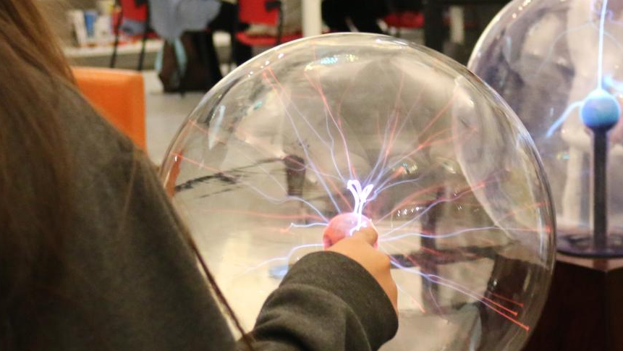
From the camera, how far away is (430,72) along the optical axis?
1112 millimetres

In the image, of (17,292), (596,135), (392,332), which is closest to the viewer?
(17,292)

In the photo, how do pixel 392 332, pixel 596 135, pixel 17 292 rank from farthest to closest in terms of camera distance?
pixel 596 135 > pixel 392 332 > pixel 17 292

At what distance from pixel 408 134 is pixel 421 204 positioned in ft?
0.21

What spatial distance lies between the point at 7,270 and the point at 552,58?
38.6 inches

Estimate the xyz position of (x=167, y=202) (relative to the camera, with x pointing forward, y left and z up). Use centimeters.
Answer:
(76, 9, -2)

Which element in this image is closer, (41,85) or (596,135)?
(41,85)

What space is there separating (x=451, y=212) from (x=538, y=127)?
0.48 metres

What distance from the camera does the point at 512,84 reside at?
61.2 inches

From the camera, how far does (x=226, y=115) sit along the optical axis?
113cm

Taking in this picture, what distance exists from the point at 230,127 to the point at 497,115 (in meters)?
0.25

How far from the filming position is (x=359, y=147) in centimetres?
108

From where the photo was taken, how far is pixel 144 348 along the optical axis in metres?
0.74

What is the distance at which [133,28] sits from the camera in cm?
936

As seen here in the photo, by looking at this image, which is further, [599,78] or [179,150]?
[599,78]

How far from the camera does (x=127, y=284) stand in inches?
29.0

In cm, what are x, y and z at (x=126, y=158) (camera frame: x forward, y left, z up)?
(75, 12, 1)

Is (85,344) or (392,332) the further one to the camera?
(392,332)

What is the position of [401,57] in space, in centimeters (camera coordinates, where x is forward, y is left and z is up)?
(112, -8, 11)

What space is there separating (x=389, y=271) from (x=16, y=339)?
39 centimetres

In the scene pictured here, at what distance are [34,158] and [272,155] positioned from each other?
41 centimetres

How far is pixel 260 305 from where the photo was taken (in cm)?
107

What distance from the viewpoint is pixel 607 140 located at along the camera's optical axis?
1.50 meters
